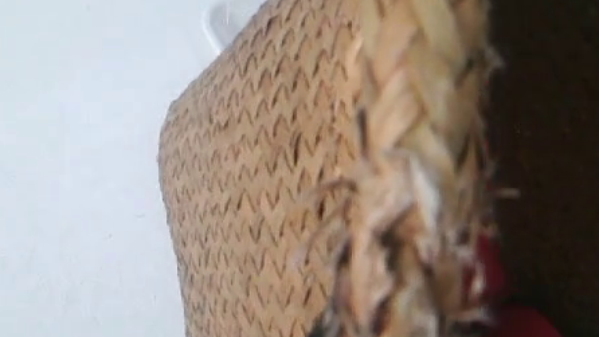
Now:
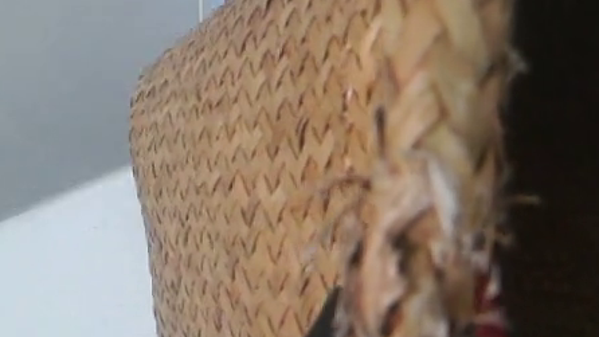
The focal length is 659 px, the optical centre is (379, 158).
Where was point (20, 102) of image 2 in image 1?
out of view
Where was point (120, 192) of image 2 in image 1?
out of view
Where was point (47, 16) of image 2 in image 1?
out of view
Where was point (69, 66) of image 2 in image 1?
out of view
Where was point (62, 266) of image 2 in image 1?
out of view
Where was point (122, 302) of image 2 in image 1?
[146, 11]
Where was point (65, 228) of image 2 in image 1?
out of view
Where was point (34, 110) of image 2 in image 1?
out of view
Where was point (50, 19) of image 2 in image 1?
out of view
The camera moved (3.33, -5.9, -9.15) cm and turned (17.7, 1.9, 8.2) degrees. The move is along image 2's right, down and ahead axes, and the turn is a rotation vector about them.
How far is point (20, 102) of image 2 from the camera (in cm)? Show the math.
Same point in image 1: out of view, so can't triangulate
Estimated depth ≈ 72.5 cm
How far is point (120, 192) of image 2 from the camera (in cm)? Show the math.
Same point in image 1: out of view, so can't triangulate
Estimated depth ≈ 76.7 cm
